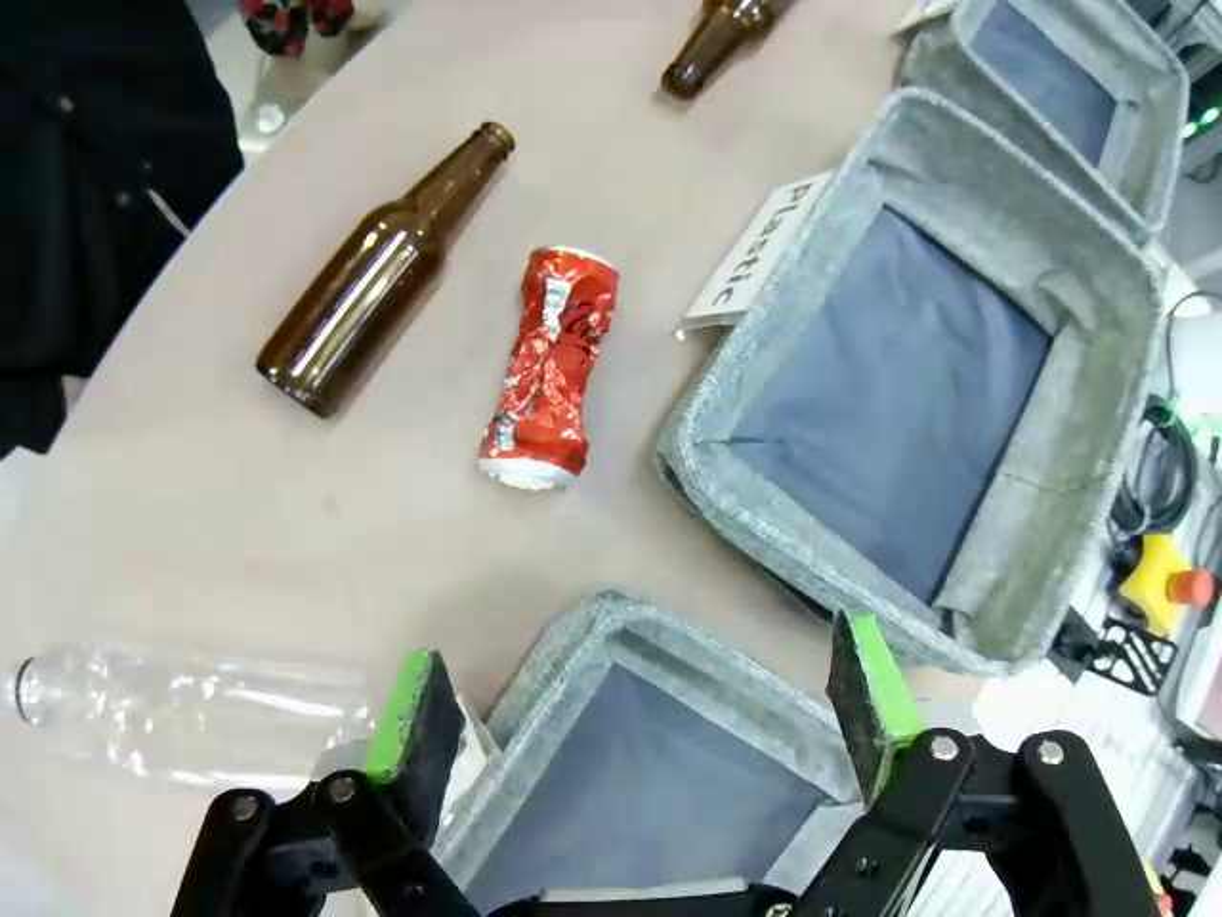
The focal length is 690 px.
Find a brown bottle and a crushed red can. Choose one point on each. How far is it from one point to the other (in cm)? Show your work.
Brown bottle: pixel (346, 319), depth ≈ 33.4 cm
Crushed red can: pixel (537, 447), depth ≈ 33.9 cm
Gap across the image ≈ 12.0 cm
Depth gap = 33.9 - 33.4 = 0.5 cm
Straight-line distance = √(gap across the image² + depth gap²) = √(12.0² + 0.5²) = 12.0 cm
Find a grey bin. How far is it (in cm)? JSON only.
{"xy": [909, 421], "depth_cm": 40.9}
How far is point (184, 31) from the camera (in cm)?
32.3
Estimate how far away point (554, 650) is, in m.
0.327
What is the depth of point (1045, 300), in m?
0.415
